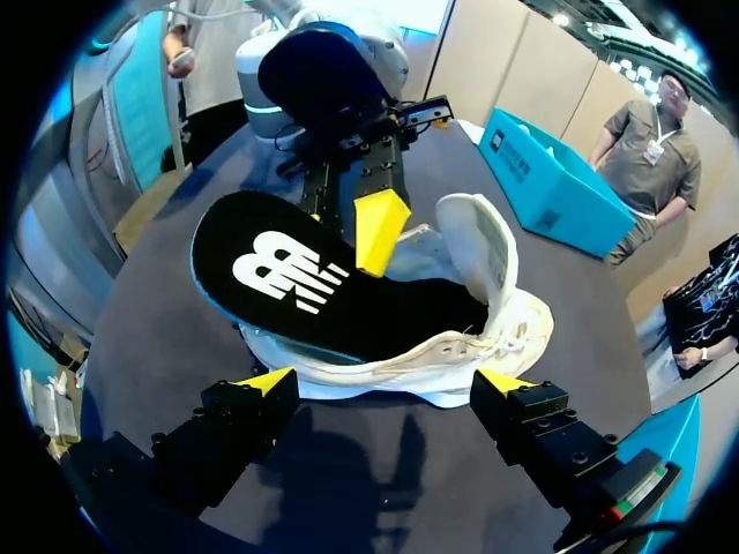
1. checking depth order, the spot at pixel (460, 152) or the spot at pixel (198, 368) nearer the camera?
spot at pixel (198, 368)
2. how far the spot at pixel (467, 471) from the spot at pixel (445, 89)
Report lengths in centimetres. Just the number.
210.6
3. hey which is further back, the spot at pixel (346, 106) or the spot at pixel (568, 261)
spot at pixel (568, 261)
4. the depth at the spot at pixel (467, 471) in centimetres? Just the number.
16.6
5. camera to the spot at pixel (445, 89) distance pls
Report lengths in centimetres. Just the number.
138.9
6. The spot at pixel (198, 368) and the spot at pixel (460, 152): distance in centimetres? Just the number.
65.3
